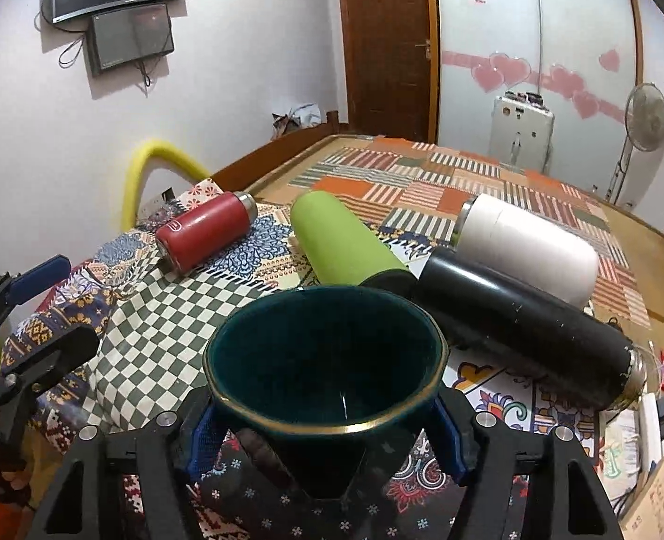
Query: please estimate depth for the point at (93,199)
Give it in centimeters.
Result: The range from the camera to the point at (93,199) is 87.8 centimetres.
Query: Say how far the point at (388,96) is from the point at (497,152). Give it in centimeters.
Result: The distance of the point at (388,96) from the point at (497,152) is about 138.1 centimetres.
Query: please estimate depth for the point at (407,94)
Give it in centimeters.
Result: In this image, the depth of the point at (407,94) is roughly 225.8 centimetres.
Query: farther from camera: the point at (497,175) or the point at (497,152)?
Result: For the point at (497,175) versus the point at (497,152), the deeper object is the point at (497,152).
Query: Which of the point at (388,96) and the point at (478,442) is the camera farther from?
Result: Of the point at (388,96) and the point at (478,442), the camera is farther from the point at (388,96).
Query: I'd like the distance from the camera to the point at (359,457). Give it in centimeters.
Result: The camera sees the point at (359,457) at a depth of 6.5 centimetres.
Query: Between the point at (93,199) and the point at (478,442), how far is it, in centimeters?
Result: The point at (478,442) and the point at (93,199) sit about 136.0 centimetres from each other.
